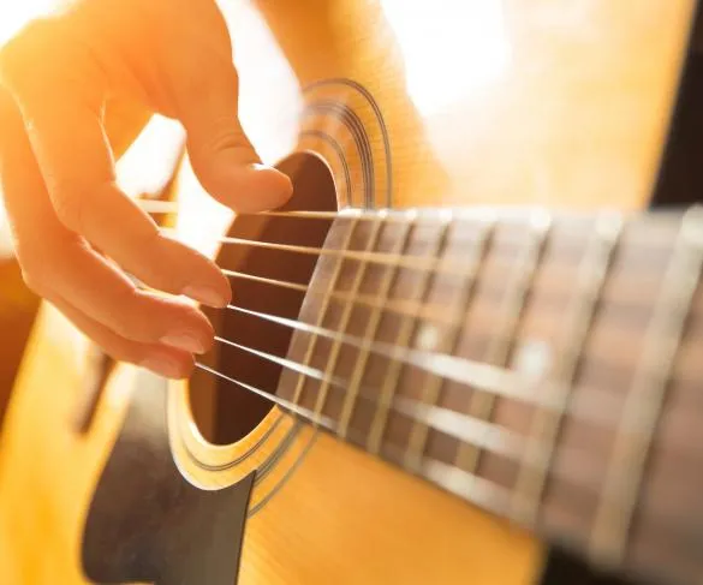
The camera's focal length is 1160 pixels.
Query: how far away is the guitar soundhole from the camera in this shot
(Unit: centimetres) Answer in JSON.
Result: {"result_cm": 32.8}
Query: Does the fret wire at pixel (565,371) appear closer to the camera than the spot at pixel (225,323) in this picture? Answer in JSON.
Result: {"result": true}
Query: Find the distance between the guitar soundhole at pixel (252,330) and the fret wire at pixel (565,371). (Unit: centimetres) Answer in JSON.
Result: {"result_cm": 13.2}
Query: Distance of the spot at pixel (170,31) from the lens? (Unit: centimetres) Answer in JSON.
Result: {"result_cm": 31.3}
